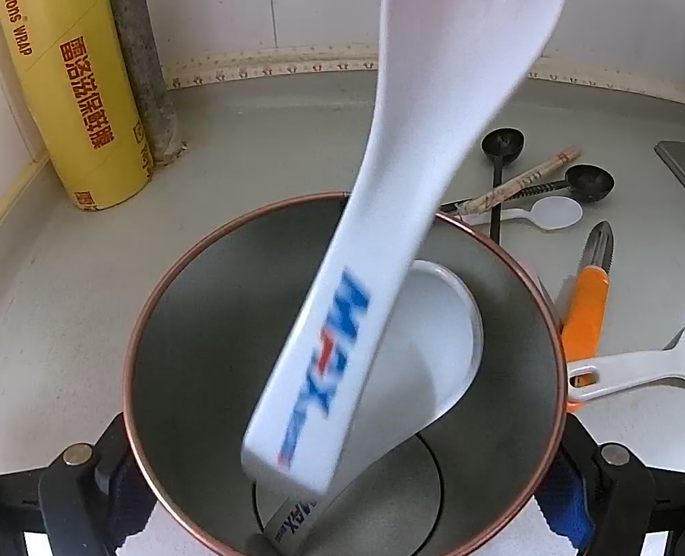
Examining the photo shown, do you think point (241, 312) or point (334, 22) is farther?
point (334, 22)

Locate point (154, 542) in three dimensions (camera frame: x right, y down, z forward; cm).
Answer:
(-9.3, 13.4, 16.3)

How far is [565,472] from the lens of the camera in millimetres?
73

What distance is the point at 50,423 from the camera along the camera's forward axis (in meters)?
0.20

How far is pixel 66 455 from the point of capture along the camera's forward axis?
7.0cm

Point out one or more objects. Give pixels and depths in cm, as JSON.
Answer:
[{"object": "small white spoon", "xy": [555, 214], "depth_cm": 30.2}, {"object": "yellow wrap roll", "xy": [59, 14], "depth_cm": 20.1}, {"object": "orange peeler", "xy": [586, 306], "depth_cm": 22.7}]

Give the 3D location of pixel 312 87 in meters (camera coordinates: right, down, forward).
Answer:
(-0.033, -0.205, 0.418)

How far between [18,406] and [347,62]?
429 mm

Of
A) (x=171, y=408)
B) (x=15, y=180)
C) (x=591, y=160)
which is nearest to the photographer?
(x=171, y=408)

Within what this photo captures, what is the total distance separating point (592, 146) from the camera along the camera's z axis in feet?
1.25

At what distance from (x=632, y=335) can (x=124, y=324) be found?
0.34 metres

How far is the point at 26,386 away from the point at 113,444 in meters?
0.21

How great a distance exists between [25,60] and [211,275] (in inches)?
11.03

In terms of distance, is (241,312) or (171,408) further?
(241,312)

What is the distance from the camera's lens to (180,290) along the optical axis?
95mm

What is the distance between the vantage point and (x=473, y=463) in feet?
0.40

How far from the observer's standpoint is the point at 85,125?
0.27 m

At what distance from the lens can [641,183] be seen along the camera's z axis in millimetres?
342
